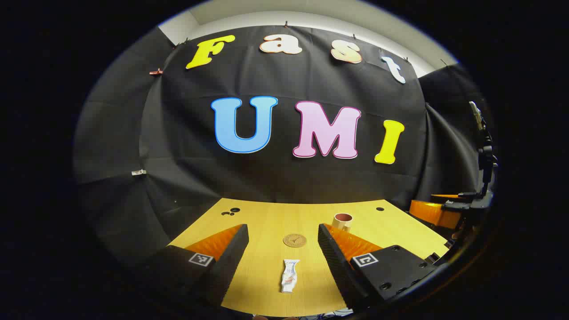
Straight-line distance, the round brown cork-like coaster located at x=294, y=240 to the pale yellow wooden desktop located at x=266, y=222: 17.8 cm.
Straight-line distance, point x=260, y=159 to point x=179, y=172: 49.4 cm.
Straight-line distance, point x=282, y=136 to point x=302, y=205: 46.2 cm.
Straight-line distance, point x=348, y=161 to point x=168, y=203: 107.4 cm.
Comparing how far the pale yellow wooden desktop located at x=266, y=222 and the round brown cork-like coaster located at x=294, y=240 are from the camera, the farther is the pale yellow wooden desktop.
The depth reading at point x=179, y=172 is 66.4 cm.
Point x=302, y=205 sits 80.1 cm from the camera.
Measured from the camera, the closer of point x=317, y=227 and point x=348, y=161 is point x=317, y=227.
